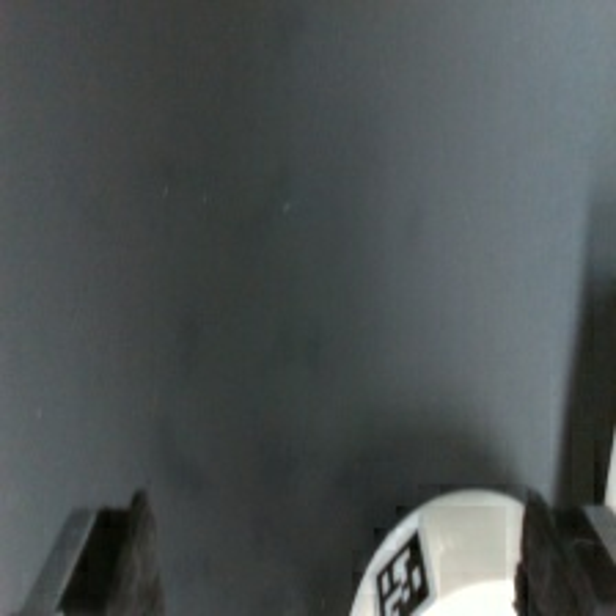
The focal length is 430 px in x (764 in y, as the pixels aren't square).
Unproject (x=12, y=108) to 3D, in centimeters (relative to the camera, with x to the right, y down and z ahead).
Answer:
(-9.9, -3.6, 14.3)

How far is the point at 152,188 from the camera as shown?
148 millimetres

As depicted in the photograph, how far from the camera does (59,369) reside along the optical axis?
16.2 cm

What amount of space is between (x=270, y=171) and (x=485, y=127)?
0.233 feet

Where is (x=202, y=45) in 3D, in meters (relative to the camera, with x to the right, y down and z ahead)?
(-0.035, -0.046, 0.138)

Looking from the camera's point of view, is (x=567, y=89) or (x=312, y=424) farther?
(x=312, y=424)

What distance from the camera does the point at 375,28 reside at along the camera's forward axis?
137 millimetres

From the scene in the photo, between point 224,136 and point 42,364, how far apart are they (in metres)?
0.085

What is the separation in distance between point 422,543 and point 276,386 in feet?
0.209

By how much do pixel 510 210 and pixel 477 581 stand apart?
0.071 metres

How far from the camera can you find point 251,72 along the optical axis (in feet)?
0.459

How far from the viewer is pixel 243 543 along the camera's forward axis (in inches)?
6.99

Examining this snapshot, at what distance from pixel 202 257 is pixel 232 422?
3.8 centimetres

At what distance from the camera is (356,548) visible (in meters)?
0.178

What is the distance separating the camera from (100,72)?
140 mm

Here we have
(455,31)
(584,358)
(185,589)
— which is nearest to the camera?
(455,31)

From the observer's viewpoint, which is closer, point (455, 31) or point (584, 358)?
point (455, 31)

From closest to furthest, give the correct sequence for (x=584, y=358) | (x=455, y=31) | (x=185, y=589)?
(x=455, y=31), (x=584, y=358), (x=185, y=589)

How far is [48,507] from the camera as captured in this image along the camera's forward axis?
175 millimetres

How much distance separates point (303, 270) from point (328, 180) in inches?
0.79

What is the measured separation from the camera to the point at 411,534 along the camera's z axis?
0.167 metres

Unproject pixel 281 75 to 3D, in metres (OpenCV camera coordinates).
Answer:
(-0.010, -0.041, 0.140)
